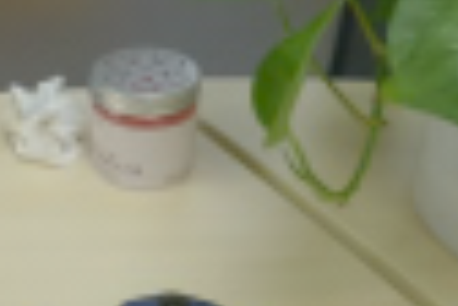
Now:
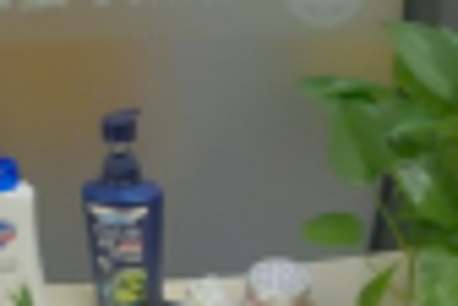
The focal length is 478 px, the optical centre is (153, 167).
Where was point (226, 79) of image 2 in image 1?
out of view
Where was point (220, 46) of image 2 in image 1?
out of view
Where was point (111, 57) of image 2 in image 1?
out of view
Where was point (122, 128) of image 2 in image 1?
out of view
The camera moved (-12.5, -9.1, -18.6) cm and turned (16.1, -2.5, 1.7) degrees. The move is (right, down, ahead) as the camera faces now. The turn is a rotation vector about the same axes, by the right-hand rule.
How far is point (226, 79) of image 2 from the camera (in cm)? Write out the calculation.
In image 1: out of view, so can't triangulate
Estimated depth: about 60.9 cm
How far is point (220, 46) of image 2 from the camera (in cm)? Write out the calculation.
In image 1: out of view, so can't triangulate
Estimated depth: about 59.0 cm
